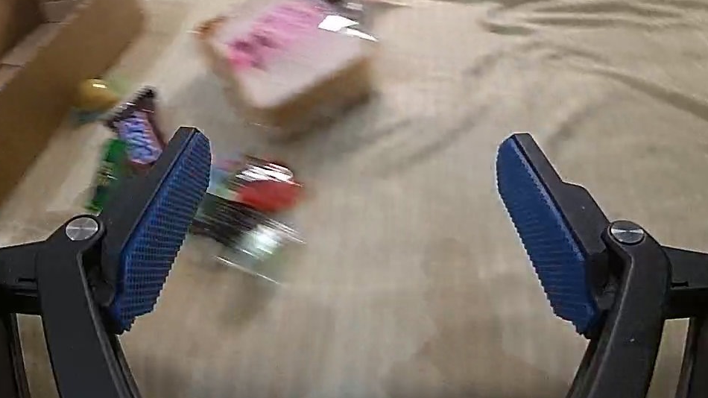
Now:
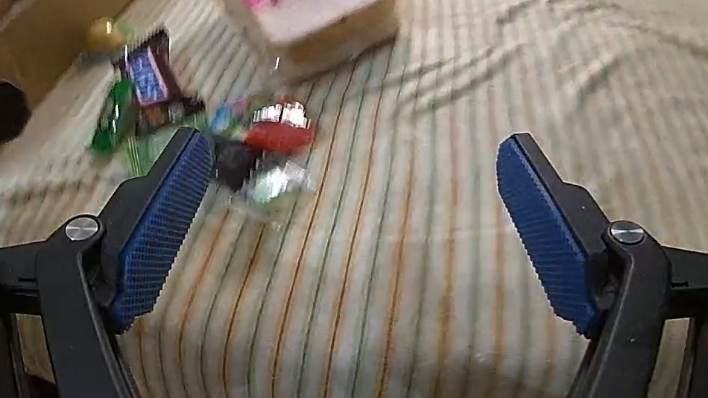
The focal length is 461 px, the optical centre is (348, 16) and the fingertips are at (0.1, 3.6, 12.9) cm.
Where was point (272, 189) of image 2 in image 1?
[258, 244]
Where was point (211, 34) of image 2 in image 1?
[198, 95]
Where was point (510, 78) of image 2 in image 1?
[482, 131]
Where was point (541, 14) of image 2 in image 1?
[512, 64]
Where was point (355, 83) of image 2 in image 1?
[334, 142]
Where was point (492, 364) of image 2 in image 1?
[483, 390]
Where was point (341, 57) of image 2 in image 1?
[321, 117]
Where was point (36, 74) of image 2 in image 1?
[30, 133]
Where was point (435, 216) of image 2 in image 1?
[415, 264]
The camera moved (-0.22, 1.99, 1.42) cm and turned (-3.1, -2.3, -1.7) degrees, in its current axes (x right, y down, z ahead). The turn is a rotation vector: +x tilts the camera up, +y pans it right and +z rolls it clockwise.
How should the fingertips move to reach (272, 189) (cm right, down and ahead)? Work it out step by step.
In image 1: (258, 244)
Lens distortion: too large to triangulate
Depth: about 18.6 cm
Right of the camera: about -3.3 cm
Down from the camera: about 7.4 cm
Offset = (right, down, depth) - fingertips = (-3.3, 7.4, 18.6) - (0.1, 3.6, 12.9) = (-3.4, 3.8, 5.7) cm
If I closed now, would that point be between the fingertips? no
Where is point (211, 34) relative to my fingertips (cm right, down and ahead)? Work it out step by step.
In image 1: (198, 95)
Lens distortion: too large to triangulate
Depth: about 29.1 cm
Right of the camera: about -8.9 cm
Down from the camera: about 1.2 cm
Offset = (right, down, depth) - fingertips = (-8.9, 1.2, 29.1) - (0.1, 3.6, 12.9) = (-9.0, -2.4, 16.2) cm
If I closed now, would that point be between the fingertips? no
